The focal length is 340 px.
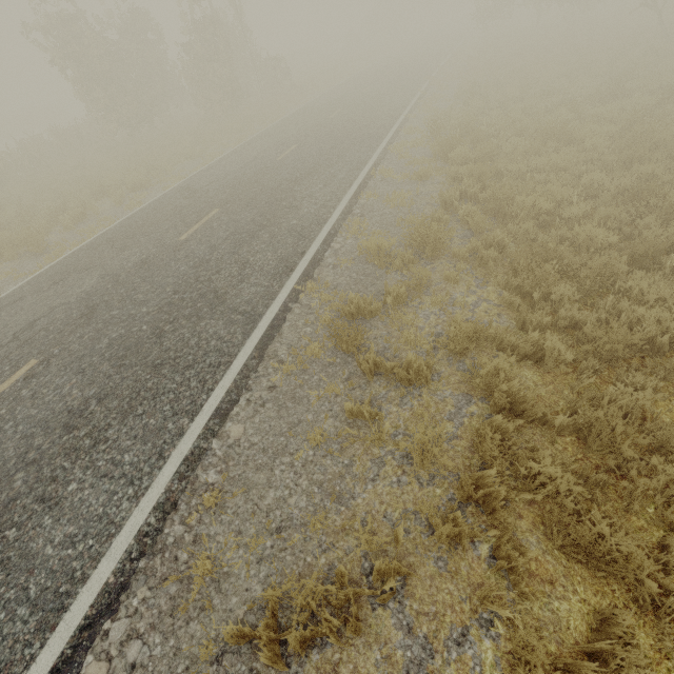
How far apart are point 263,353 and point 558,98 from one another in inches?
580

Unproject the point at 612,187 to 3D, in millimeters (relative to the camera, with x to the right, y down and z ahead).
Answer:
(5605, -3033, 6859)

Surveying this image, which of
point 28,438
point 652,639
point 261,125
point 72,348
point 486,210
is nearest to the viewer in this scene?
point 652,639

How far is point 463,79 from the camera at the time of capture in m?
18.4

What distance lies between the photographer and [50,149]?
22062 mm

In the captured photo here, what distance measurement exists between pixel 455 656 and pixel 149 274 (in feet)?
25.8

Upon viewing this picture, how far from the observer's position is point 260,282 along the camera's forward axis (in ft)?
21.3

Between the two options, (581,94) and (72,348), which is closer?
(72,348)

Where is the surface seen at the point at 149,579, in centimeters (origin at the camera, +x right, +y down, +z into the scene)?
(-181, 234, 324)

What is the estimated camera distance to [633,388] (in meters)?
3.92

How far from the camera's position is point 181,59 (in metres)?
19.4

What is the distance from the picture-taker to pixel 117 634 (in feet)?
9.74

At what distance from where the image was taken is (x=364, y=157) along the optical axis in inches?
440

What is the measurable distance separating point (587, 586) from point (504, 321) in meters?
3.27

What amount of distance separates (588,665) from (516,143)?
1124 centimetres

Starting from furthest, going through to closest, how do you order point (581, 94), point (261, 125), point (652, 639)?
point (261, 125) → point (581, 94) → point (652, 639)

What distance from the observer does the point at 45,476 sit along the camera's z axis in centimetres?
403

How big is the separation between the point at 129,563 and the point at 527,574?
11.8 feet

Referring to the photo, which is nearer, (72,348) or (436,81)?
(72,348)

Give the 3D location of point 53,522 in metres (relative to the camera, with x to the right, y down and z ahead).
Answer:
(-3.04, 1.99, 3.61)

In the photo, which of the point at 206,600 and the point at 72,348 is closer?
the point at 206,600
